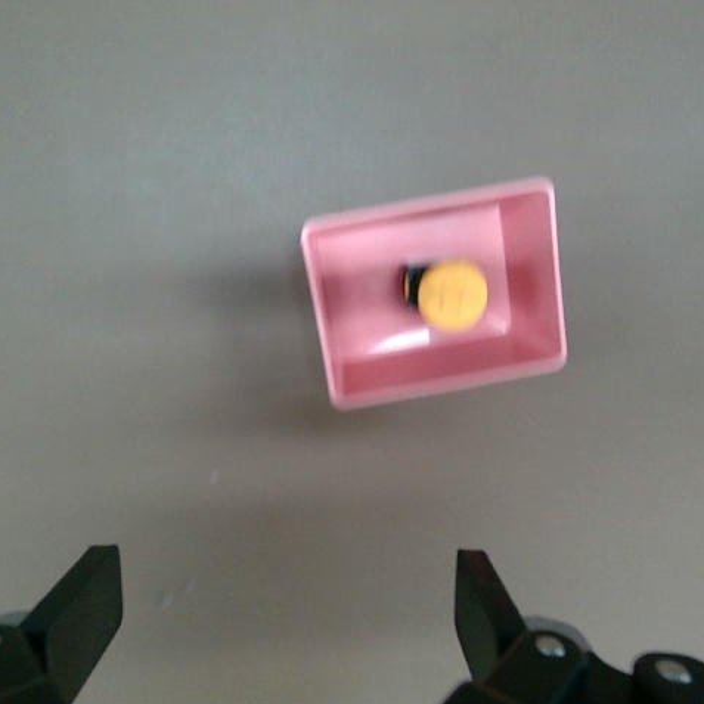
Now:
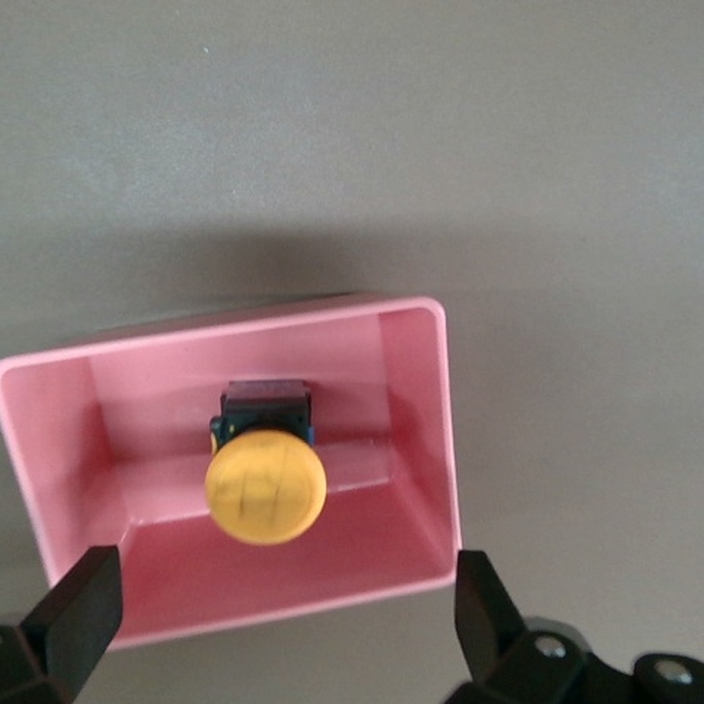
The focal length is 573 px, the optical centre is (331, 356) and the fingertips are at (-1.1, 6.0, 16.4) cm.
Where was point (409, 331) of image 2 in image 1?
[526, 213]
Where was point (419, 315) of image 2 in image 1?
[536, 197]
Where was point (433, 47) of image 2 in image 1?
[534, 36]
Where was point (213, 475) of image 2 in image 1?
[423, 286]
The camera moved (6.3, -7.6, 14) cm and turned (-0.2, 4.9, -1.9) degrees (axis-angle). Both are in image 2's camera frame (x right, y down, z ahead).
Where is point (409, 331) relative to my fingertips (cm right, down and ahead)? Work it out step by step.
Match in image 1: (526, 213)
Lens distortion: small
Without the rotation = (526, 213) rotated by (0.2, -4.9, 1.9) degrees = (477, 220)
Disparity in y = 220 − 331 = -111 px
Pixels from centre = 220 − 356 = -136 px
Depth = (focal length × move down − pixels from centre × move ahead) ÷ disparity = (573 × (-7.6) − (-136) × 14) ÷ (-111) = (-4354.8 − (-1904)) ÷ (-111) = -2450.8 ÷ (-111) = 22.1 cm
Right of the camera = (x − centre x) × depth ÷ focal length = (409 − 331) × 22.1 ÷ 573 = 3.0 cm
Down from the camera = (y − centre y) × depth ÷ focal length = (331 − 356) × 22.1 ÷ 573 = -1.0 cm
From the fingertips = (right, down, depth) − fingertips = (3.0, -1.0, 22.1) − (-1.1, 6.0, 16.4) = (4.1, -7.0, 5.7) cm
Is that point where the fingertips would close? no
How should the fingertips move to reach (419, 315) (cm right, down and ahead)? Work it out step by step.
Match in image 1: (536, 197)
Lens distortion: small
Without the rotation = (536, 197) rotated by (0.2, -4.9, 1.9) degrees = (487, 205)
Disparity in y = 205 − 315 = -110 px
Pixels from centre = 205 − 356 = -151 px
Depth = (focal length × move down − pixels from centre × move ahead) ÷ disparity = (573 × (-7.6) − (-151) × 14) ÷ (-110) = (-4354.8 − (-2114)) ÷ (-110) = -2240.8 ÷ (-110) = 20.4 cm
Right of the camera = (x − centre x) × depth ÷ focal length = (419 − 331) × 20.4 ÷ 573 = 3.1 cm
Down from the camera = (y − centre y) × depth ÷ focal length = (315 − 356) × 20.4 ÷ 573 = -1.5 cm
From the fingertips = (right, down, depth) − fingertips = (3.1, -1.5, 20.4) − (-1.1, 6.0, 16.4) = (4.2, -7.5, 4.0) cm
Is that point where the fingertips would close? no
